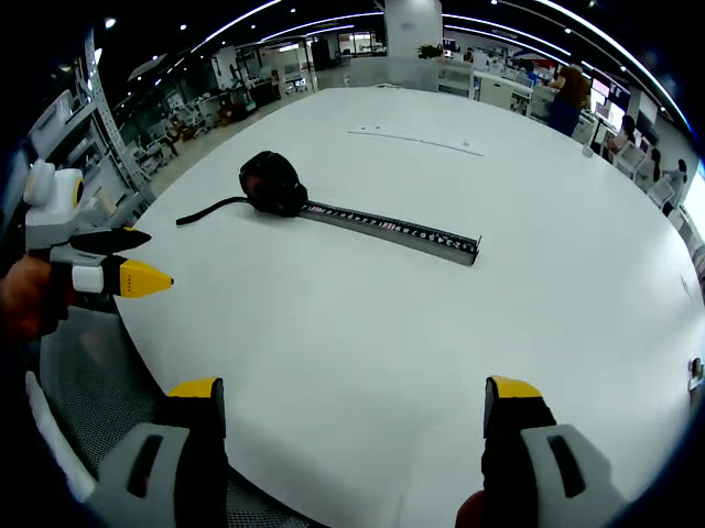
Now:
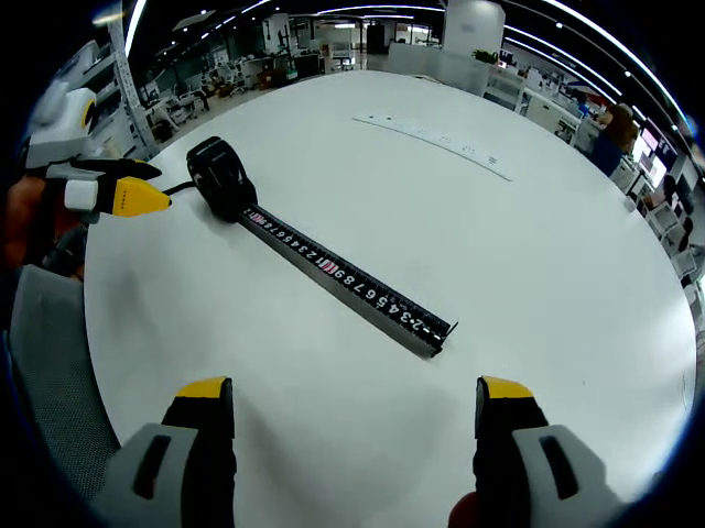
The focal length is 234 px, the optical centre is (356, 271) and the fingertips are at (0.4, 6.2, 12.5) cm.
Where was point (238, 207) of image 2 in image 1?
[296, 204]
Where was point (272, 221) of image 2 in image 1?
[330, 209]
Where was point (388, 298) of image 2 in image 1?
[434, 235]
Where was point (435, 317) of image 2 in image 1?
[467, 238]
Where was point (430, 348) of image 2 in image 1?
[470, 255]
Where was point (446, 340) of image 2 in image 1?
[477, 254]
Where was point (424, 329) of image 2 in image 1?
[462, 246]
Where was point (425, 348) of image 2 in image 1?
[466, 256]
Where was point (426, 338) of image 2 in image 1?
[466, 250]
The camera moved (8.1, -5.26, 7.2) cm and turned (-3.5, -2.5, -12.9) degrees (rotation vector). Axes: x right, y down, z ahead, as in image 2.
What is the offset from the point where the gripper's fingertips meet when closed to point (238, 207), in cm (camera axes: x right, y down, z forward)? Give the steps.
Match in image 1: (296, 204)
Lens distortion: too large to triangulate
Depth by eye ≈ 21.6 cm
Right of the camera ≈ -12.3 cm
Down from the camera ≈ -6.7 cm
From the fingertips = (right, down, depth) - fingertips = (-12.3, -6.7, 21.6) - (0.4, 6.2, 12.5) = (-12.7, -12.9, 9.1) cm
Would the fingertips close on that exact spot? no
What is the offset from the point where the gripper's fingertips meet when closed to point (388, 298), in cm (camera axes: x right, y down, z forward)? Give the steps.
Match in image 1: (434, 235)
Lens distortion: too large to triangulate
Depth by eye ≈ 16.5 cm
Right of the camera = (x - centre x) · depth / focal length = (388 - 356) · 16.5 / 234 = 2.3 cm
Down from the camera = (y - centre y) · depth / focal length = (298 - 271) · 16.5 / 234 = 1.9 cm
From the fingertips = (right, down, depth) - fingertips = (2.3, 1.9, 16.5) - (0.4, 6.2, 12.5) = (1.9, -4.3, 4.0) cm
Would the fingertips close on that exact spot? no
